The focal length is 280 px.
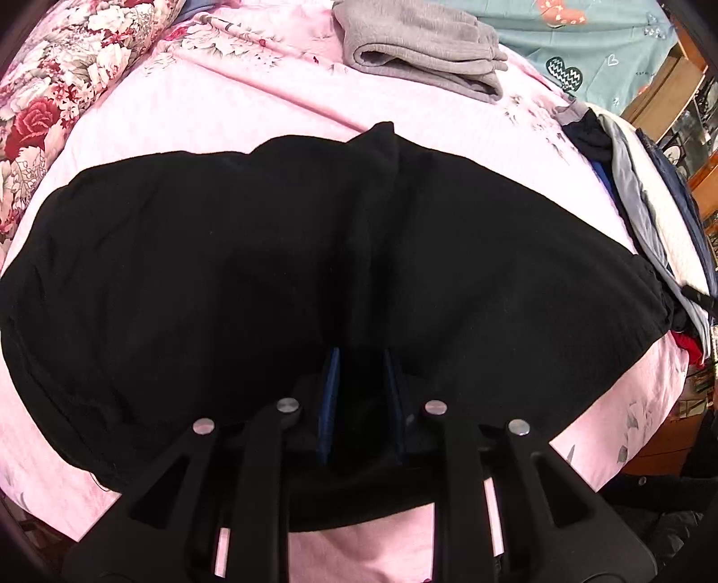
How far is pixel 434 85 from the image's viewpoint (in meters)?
0.285

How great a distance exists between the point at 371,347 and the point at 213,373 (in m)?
0.076

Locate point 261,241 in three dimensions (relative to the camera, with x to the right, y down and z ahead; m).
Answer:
(-0.049, -0.022, 0.131)

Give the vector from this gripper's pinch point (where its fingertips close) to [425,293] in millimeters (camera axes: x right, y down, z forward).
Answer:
(35, -31, 14)

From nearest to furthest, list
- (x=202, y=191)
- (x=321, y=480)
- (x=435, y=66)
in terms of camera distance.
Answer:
(x=321, y=480)
(x=202, y=191)
(x=435, y=66)

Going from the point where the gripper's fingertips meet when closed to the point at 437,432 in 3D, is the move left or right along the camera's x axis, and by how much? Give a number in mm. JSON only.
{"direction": "right", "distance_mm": 23}

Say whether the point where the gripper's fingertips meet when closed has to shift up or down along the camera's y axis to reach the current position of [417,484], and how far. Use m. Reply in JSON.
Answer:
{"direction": "down", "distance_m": 0.063}

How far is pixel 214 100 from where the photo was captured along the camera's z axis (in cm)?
19.5

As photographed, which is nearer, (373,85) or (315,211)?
(315,211)

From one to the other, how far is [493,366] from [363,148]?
15.8 centimetres

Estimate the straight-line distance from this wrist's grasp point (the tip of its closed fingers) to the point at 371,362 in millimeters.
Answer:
7

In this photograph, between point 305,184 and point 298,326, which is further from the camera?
point 305,184

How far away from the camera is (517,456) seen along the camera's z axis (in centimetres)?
5.4

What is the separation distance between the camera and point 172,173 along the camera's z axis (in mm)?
127

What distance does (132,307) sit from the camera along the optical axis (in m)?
0.106

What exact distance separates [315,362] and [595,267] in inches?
10.27

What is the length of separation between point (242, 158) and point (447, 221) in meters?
0.134

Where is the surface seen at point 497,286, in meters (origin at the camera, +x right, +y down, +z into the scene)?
(0.087, 0.001, 0.157)

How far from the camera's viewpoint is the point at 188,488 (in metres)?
0.042

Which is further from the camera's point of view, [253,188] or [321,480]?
[253,188]

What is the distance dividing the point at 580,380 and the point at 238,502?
225 mm

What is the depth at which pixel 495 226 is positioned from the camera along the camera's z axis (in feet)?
0.578

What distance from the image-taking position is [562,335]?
15.9cm

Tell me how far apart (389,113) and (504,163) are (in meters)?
0.140

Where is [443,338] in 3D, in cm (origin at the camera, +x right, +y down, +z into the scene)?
(4.4, 2.8, 13.9)

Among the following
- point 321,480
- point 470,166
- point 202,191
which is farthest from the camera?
point 470,166

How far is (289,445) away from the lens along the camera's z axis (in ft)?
0.212
